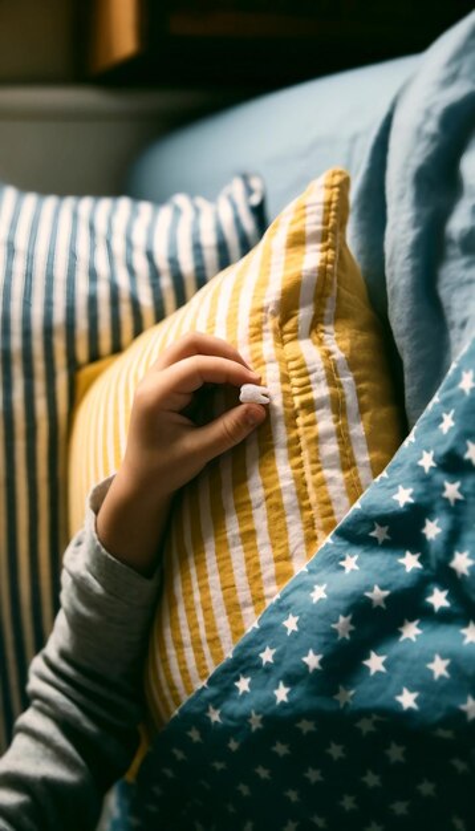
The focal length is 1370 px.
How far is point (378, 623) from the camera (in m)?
0.710
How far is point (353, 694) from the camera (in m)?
0.706
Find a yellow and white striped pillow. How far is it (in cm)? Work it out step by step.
Pixel: (276, 461)
Endpoints: (157, 724), (344, 174)
Size in the image = sqrt((344 - 157)^2 + (724 - 174)^2) = 581 px
Actual size: about 34.0 cm
Distance from the camera = focal length * actual size / size in the image = 1370 * 34.0 / 581 = 80.2 cm
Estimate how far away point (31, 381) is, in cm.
105.8
